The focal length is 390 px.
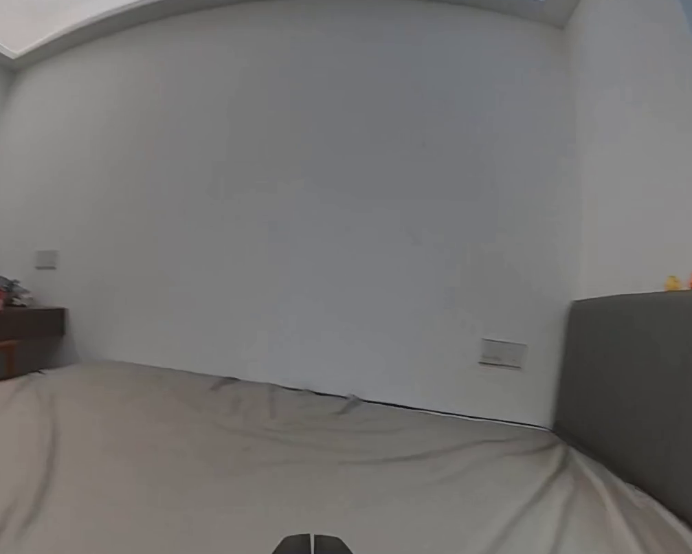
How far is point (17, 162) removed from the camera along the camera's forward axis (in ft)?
5.821

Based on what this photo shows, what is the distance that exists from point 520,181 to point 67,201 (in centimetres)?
209.9

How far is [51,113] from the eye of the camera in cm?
177.8

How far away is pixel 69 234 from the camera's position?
1.661 m

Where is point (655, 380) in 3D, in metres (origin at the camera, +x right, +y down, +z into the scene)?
(0.766, 0.195, 0.746)

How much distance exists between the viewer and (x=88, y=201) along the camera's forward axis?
1.666m

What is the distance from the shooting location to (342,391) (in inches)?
56.54

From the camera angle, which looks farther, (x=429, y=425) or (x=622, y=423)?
(x=429, y=425)

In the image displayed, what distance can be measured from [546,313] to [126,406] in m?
1.483

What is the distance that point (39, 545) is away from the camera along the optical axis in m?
0.306

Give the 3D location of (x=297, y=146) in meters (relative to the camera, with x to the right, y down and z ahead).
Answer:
(-0.189, -0.547, 1.574)

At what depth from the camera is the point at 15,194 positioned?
5.741 feet

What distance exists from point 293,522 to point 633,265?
118.7 cm

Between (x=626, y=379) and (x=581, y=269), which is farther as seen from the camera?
(x=581, y=269)

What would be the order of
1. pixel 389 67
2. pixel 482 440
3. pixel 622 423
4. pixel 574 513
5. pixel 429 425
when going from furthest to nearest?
pixel 389 67 → pixel 429 425 → pixel 482 440 → pixel 622 423 → pixel 574 513

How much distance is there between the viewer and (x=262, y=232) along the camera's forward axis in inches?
60.74

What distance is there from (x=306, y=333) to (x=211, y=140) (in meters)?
0.947

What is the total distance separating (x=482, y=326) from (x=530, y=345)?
8.11 inches

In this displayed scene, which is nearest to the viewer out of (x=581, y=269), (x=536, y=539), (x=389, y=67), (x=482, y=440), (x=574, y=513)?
(x=536, y=539)

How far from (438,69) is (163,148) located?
124.4cm

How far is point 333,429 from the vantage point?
40.90 inches

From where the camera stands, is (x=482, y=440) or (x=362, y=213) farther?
(x=362, y=213)

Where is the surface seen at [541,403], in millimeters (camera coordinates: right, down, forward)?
(766, 445, 1341)
